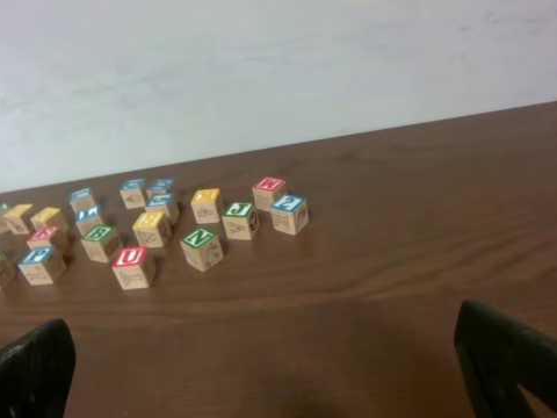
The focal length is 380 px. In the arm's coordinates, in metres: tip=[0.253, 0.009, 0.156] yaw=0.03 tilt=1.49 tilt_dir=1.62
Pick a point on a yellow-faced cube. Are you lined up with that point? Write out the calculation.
Yellow-faced cube: at (153, 231)
Where the gripper would land if lowered vertically: below the picture
Offset right in the picture ≈ -0.140 m
Offset up in the picture ≈ 0.287 m
Picture right, in the arm's axes = (cos(yaw), sin(yaw)) = (cos(0.03), sin(0.03)) = (1.000, 0.030)
Picture up, in the arm's axes = (-sin(yaw), cos(yaw)) = (-0.030, 1.000)
Move = offset right × picture right + offset up × picture up = -0.140 × (1.000, 0.030) + 0.287 × (-0.030, 1.000) = (-0.149, 0.283) m
Target = tip + move = (0.253, 0.009) + (-0.149, 0.283) = (0.104, 0.292) m
Length of the move = √((-0.149)² + 0.283²) = 0.320 m
Lined up (within 0.02 m)? 0.320 ≥ 0.02, so no
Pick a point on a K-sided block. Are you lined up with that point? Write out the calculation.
K-sided block: at (202, 245)
Where the gripper would land if lowered vertically: below the picture
Offset right in the picture ≈ -0.076 m
Offset up in the picture ≈ 0.239 m
Picture right, in the arm's axes = (cos(yaw), sin(yaw)) = (cos(0.03), sin(0.03)) = (1.000, 0.030)
Picture up, in the arm's axes = (-sin(yaw), cos(yaw)) = (-0.030, 1.000)
Move = offset right × picture right + offset up × picture up = -0.076 × (1.000, 0.030) + 0.239 × (-0.030, 1.000) = (-0.083, 0.237) m
Target = tip + move = (0.253, 0.009) + (-0.083, 0.237) = (0.170, 0.246) m
Length of the move = √((-0.083)² + 0.237²) = 0.251 m
Lined up (within 0.02 m)? 0.251 ≥ 0.02, so no
